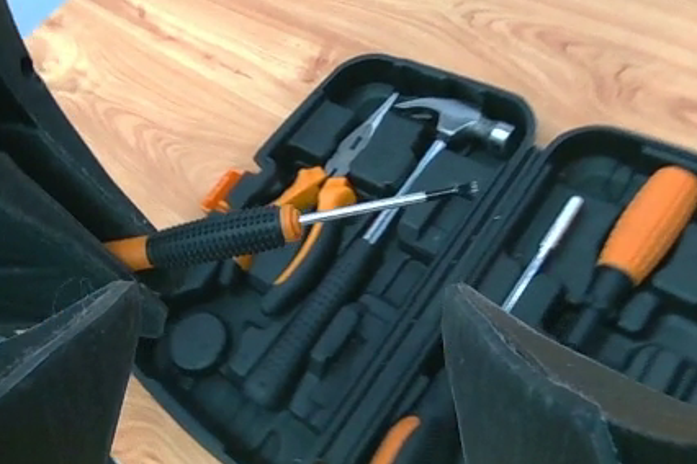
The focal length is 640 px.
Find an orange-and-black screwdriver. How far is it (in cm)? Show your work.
Location: (645, 231)
Edges: (606, 243), (650, 273)
Apparent size = √((650 - 606)² + (273 - 243)²) = 53 px
True size ≈ 2.4 cm
Depth = focal length · true size / apparent size = 640 · 2.4 / 53 = 29.0 cm
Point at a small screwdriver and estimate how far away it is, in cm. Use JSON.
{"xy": [260, 229], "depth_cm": 17.8}
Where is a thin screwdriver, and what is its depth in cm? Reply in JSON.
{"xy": [570, 213], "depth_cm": 32.5}
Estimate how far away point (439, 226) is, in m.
0.350
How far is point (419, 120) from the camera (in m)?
0.394
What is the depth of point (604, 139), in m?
0.336
